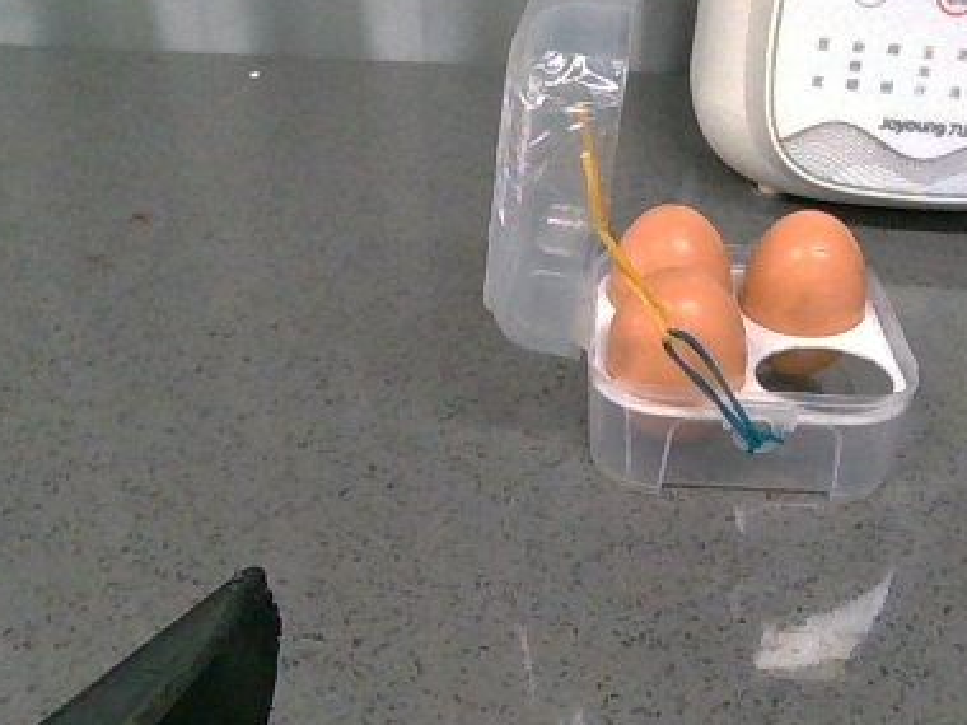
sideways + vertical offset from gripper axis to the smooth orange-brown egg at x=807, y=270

5.9 centimeters to the right and 6.0 centimeters down

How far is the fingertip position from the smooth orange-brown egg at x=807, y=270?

~24.1 centimeters

